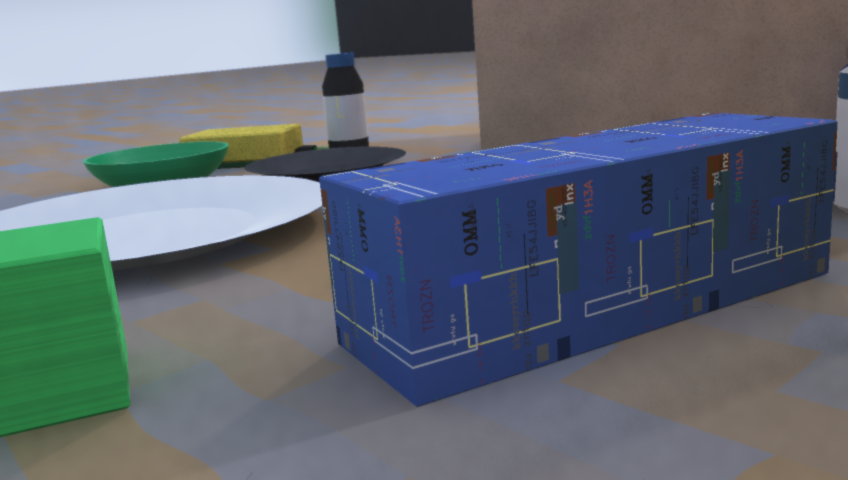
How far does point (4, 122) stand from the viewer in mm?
1733

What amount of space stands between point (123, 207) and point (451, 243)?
0.411 meters

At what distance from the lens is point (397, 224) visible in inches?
9.09

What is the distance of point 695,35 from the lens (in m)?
0.465

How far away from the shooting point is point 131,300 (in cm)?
37.8

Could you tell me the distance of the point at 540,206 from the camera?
25.3 cm

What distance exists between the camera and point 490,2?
1.594 feet

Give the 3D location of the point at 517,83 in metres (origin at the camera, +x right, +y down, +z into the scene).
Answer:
(0.061, -0.101, 0.496)

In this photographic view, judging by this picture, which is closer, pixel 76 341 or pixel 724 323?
pixel 76 341

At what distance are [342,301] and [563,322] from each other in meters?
0.082

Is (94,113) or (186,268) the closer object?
(186,268)

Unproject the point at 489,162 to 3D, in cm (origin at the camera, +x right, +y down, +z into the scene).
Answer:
(2.4, -2.9, 28.3)

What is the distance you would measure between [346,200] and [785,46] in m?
0.325

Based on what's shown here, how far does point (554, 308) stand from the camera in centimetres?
26.5

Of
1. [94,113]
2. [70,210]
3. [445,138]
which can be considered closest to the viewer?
[70,210]

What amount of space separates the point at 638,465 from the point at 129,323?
0.781 feet

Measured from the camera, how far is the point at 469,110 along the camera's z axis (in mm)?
1172
